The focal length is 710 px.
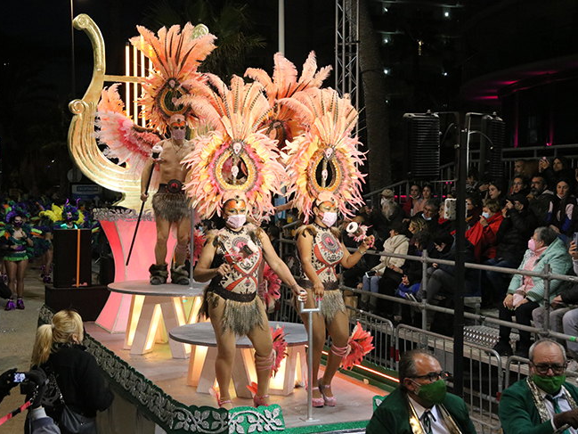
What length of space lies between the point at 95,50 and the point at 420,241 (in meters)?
4.70

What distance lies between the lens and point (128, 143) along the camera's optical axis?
27.0 feet

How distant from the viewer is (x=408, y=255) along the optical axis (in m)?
7.68

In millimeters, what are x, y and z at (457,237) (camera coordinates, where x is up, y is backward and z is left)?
(-151, -5255, -1241)

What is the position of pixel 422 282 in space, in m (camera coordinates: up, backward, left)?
(-0.69, -7.59, -1.42)

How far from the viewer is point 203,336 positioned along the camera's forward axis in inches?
230

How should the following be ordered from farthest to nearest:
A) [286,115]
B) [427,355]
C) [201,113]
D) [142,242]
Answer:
[142,242] > [286,115] > [201,113] > [427,355]

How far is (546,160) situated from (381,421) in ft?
23.1

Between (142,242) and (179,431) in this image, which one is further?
(142,242)

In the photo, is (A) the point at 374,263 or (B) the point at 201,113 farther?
(A) the point at 374,263

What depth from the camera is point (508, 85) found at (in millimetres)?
13716

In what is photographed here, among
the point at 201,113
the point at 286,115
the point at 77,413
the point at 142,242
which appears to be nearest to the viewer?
the point at 77,413

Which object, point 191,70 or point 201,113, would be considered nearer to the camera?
point 201,113

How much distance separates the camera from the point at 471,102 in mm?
16349

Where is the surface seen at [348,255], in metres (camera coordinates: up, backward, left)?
(-0.30, -5.63, -0.47)

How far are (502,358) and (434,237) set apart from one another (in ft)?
5.85

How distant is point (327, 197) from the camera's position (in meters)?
5.50

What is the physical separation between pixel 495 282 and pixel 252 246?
372 centimetres

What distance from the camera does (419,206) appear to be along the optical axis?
10.5m

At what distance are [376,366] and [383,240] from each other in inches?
144

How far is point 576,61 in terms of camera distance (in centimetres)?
1137

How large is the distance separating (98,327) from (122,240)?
1.14m

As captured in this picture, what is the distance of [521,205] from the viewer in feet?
27.3
